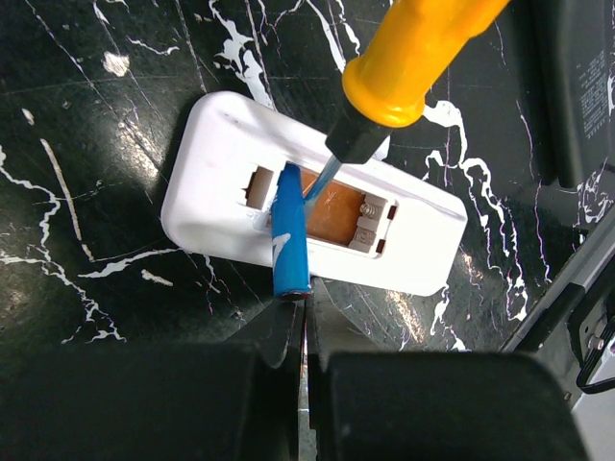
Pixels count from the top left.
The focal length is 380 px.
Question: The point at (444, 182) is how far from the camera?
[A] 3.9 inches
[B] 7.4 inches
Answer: B

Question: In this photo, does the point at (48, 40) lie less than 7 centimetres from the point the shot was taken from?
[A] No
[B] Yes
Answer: A

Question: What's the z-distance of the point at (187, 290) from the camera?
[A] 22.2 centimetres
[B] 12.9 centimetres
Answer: B

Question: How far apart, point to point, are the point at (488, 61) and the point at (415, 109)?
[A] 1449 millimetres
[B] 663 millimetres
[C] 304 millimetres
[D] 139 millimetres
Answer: D

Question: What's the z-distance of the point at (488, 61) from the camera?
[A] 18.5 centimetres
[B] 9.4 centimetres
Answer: A

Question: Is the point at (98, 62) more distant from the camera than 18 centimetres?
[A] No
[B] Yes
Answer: A

